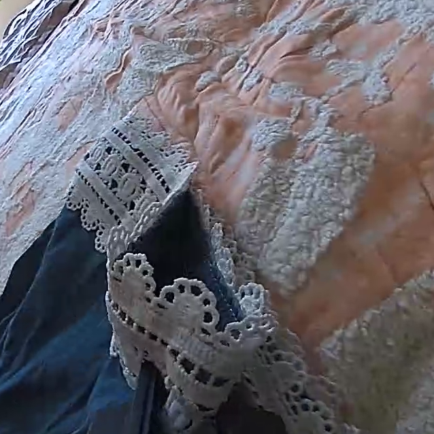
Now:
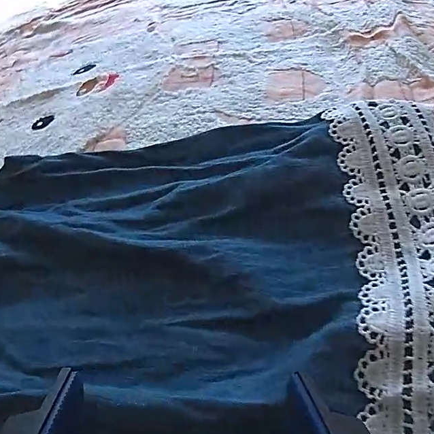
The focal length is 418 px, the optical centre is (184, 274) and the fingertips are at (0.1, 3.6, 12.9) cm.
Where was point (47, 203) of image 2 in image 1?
out of view
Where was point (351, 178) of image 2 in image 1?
[96, 231]
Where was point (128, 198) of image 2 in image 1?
out of view
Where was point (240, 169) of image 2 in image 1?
[33, 283]
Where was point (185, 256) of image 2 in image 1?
[29, 379]
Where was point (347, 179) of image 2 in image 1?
[94, 234]
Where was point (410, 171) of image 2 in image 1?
[129, 189]
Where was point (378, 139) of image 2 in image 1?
[97, 184]
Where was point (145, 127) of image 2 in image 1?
[4, 280]
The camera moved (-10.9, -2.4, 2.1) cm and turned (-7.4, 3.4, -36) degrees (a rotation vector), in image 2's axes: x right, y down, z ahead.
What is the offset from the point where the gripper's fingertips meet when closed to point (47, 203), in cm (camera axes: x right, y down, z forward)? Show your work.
In image 1: out of view, so can't triangulate
Estimated depth ≈ 26.2 cm
Right of the camera ≈ -9.0 cm
Down from the camera ≈ -4.7 cm
From the fingertips = (right, down, depth) - fingertips = (-9.0, -4.7, 26.2) - (0.1, 3.6, 12.9) = (-9.1, -8.3, 13.3) cm
Would closing now pinch that exact spot? no
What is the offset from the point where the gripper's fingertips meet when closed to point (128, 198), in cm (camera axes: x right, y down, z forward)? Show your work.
In image 1: out of view, so can't triangulate
Estimated depth ≈ 23.4 cm
Right of the camera = (x - centre x) × depth / focal length = (128 - 184) × 23.4 / 418 = -3.1 cm
Down from the camera = (y - centre y) × depth / focal length = (198 - 274) × 23.4 / 418 = -4.3 cm
From the fingertips = (right, down, depth) - fingertips = (-3.1, -4.3, 23.4) - (0.1, 3.6, 12.9) = (-3.2, -7.9, 10.5) cm
Would closing now pinch that exact spot? no
